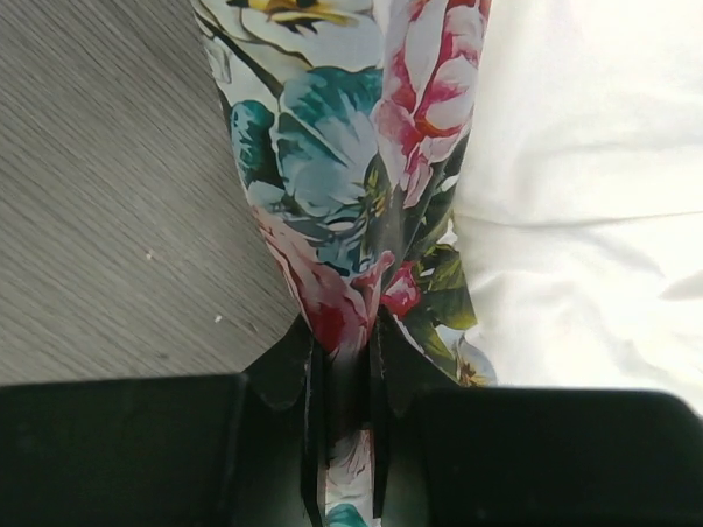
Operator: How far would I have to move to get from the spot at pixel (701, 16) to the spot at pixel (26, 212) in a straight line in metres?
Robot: 0.248
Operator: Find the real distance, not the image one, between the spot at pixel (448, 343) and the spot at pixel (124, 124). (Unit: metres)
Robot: 0.136
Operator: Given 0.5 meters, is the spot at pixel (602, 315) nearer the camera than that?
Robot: yes
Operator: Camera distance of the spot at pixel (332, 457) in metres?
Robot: 0.115
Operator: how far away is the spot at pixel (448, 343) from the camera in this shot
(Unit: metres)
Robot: 0.167
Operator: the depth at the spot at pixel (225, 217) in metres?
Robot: 0.168
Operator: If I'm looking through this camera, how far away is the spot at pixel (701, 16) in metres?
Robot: 0.160
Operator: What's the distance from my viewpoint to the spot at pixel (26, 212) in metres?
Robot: 0.157
